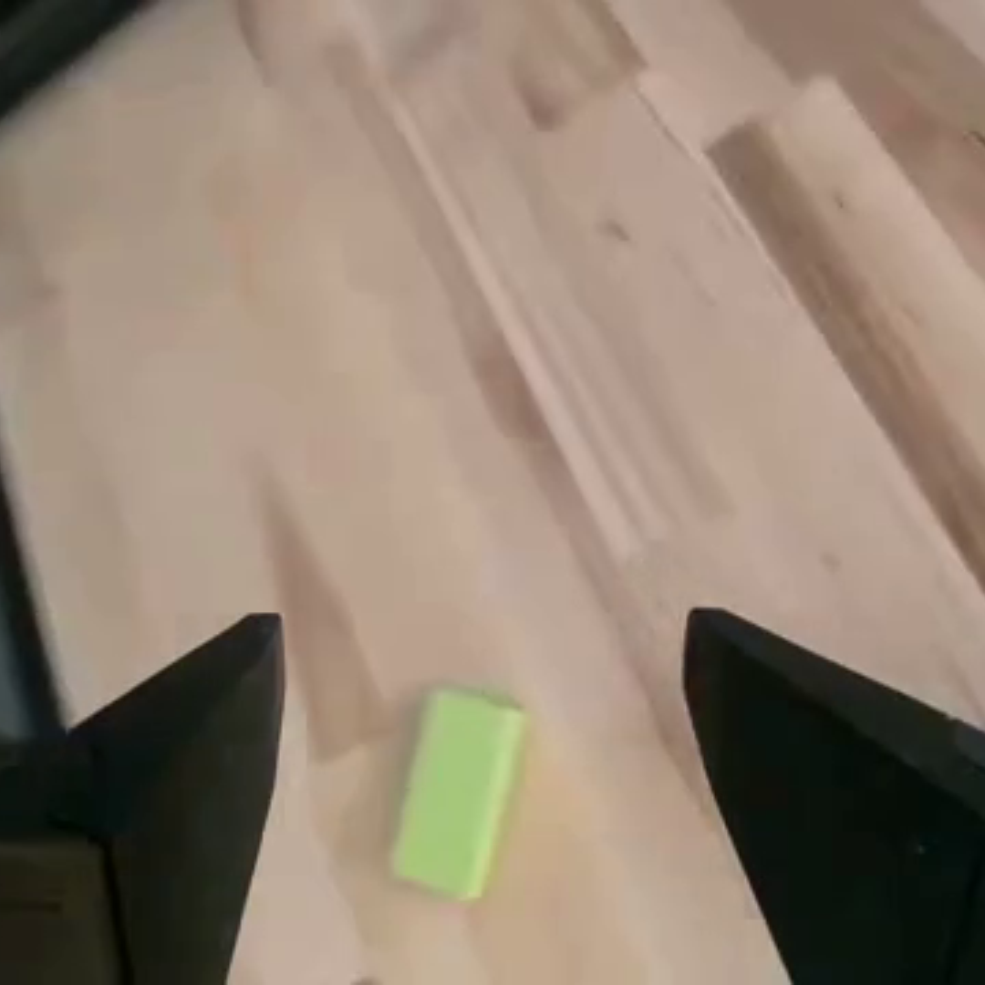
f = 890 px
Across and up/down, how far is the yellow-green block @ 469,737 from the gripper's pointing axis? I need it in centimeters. right: 0.8 cm, down: 11.5 cm
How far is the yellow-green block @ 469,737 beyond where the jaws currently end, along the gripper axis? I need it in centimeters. 14.1 cm
